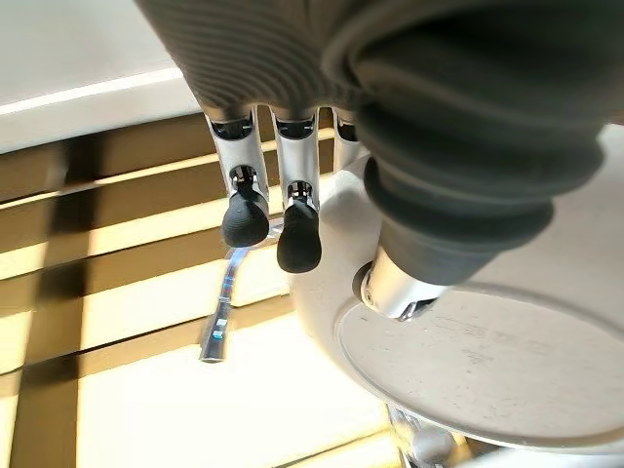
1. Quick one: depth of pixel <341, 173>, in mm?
Approximately 123 mm
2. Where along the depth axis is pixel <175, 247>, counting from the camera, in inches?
Approximately 35.7 in
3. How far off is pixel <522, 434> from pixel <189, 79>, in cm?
Approximately 23.7 cm
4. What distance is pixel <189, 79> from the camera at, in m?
Approximately 0.080 m
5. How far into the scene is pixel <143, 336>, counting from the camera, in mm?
Approximately 844 mm
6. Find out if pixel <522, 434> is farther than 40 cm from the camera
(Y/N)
N
